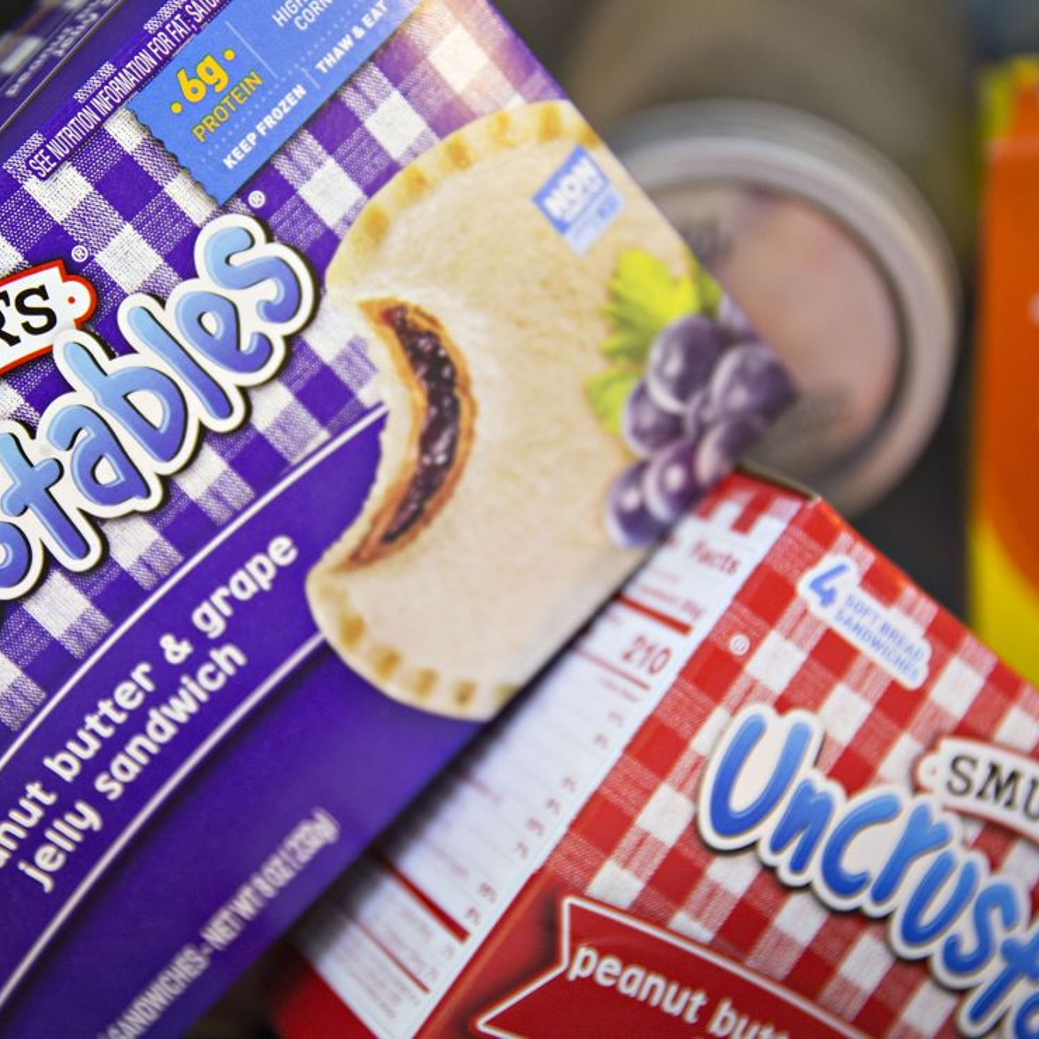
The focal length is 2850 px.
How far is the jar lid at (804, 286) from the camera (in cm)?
54.2
